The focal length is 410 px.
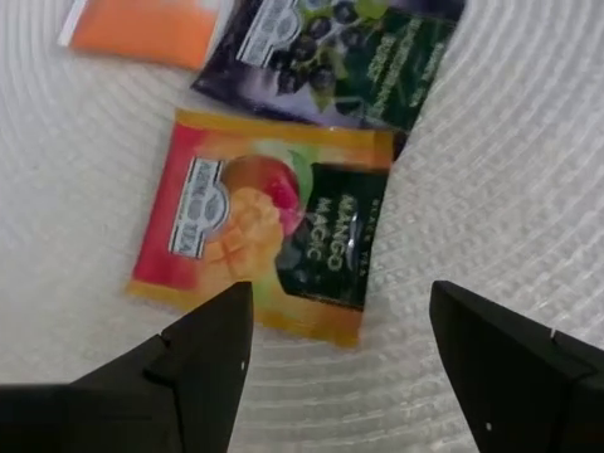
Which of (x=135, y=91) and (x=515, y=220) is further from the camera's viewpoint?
(x=135, y=91)

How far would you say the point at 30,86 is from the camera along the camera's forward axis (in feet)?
0.533

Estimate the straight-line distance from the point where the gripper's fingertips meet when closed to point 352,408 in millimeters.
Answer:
34

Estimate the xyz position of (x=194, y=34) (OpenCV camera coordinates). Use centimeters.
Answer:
(-4.0, -7.1, 15.1)

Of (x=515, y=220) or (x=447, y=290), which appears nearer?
(x=447, y=290)

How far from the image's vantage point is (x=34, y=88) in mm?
162

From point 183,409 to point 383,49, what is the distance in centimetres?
12.5

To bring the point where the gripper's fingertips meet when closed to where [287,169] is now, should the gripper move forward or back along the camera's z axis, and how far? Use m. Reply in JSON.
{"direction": "forward", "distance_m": 0.024}

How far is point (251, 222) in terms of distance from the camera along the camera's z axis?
0.431ft

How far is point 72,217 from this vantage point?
0.145 m

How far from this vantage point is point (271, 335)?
124 mm

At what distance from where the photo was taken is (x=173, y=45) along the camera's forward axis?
0.151 m

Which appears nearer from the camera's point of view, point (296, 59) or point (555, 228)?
point (555, 228)

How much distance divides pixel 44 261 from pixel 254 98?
0.308 ft

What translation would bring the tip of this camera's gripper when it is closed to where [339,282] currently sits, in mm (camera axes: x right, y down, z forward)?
(-1, -2, 12)

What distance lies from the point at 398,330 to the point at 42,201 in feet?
0.438

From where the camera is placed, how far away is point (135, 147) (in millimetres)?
147

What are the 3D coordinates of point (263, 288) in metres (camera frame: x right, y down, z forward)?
(-0.012, 0.019, 0.126)

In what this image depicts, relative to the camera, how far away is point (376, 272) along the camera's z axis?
12.2cm

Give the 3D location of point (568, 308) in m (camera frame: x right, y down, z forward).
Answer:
(0.074, 0.023, 0.111)

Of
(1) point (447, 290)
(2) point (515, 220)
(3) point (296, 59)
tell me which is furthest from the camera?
(3) point (296, 59)

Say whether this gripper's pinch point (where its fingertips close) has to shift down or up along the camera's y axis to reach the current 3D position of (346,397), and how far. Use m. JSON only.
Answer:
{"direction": "down", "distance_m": 0.030}

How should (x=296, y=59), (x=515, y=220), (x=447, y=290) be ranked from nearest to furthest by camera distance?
(x=447, y=290) < (x=515, y=220) < (x=296, y=59)

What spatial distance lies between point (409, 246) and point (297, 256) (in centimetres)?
3.4

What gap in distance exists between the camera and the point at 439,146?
0.128 m

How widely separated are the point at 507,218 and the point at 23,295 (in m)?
0.163

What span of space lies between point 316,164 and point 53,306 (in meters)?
0.102
